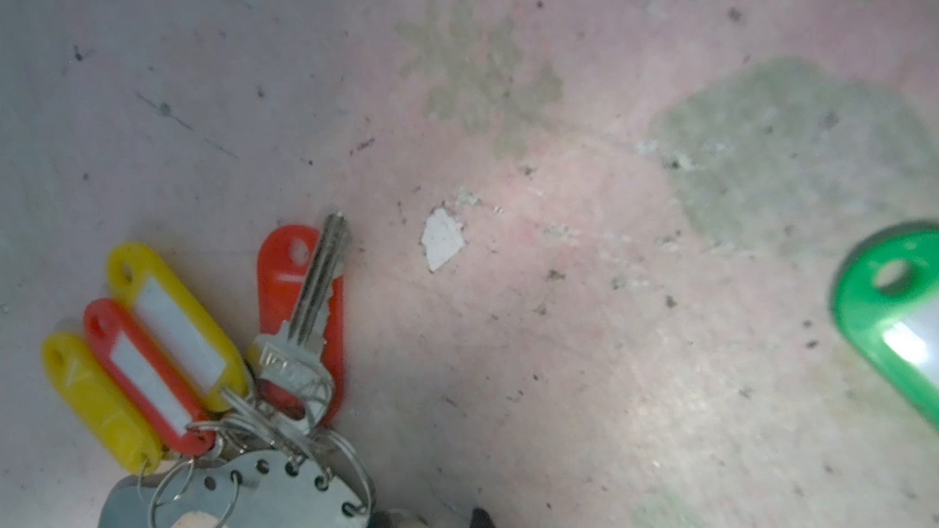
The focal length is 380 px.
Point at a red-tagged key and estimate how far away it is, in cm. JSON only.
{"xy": [134, 361], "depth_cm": 10.1}
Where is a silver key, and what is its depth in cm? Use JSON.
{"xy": [283, 356], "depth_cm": 9.4}
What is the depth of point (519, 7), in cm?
7.2
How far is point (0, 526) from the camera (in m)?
0.143
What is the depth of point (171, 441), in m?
0.106
